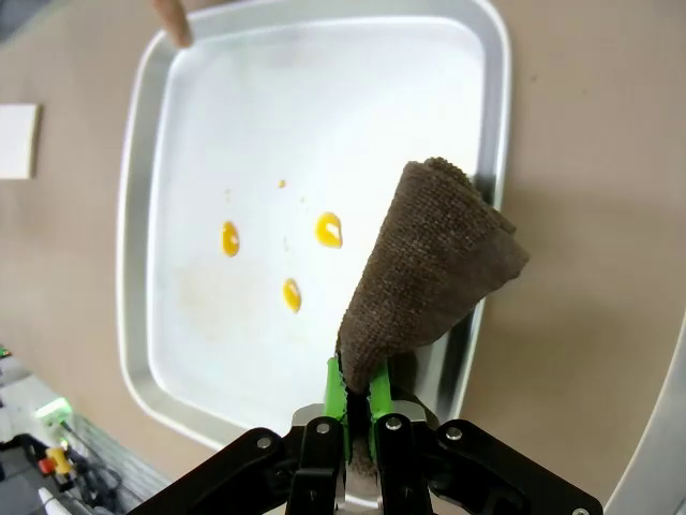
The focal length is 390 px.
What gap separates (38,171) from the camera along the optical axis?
416mm

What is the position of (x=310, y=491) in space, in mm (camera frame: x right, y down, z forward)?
(-8, 54, 83)

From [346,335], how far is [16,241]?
0.615 m

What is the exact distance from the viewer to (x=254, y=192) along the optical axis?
0.280 metres

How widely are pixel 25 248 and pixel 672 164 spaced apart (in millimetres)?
735

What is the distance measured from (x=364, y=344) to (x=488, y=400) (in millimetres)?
147

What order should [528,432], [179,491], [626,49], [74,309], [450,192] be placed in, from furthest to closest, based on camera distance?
[74,309] > [528,432] > [626,49] > [450,192] > [179,491]

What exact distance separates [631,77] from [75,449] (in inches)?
42.55

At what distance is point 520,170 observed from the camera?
0.694 feet

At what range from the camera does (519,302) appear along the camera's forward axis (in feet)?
0.724

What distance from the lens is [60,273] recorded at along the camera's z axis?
0.409 meters

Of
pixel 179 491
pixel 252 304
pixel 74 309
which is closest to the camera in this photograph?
pixel 179 491

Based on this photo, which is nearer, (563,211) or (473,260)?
(473,260)

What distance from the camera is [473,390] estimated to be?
9.36 inches

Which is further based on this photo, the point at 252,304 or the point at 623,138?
the point at 252,304

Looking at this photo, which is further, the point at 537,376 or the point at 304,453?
the point at 537,376

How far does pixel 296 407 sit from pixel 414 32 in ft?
0.925

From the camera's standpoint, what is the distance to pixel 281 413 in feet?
0.973

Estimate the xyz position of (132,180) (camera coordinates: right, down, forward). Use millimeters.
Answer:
(-183, -74, 302)

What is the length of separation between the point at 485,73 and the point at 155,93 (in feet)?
0.882

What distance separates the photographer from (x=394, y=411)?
0.390ft

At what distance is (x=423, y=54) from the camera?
8.71 inches

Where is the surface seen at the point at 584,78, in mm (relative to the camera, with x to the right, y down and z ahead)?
(147, -113, 187)
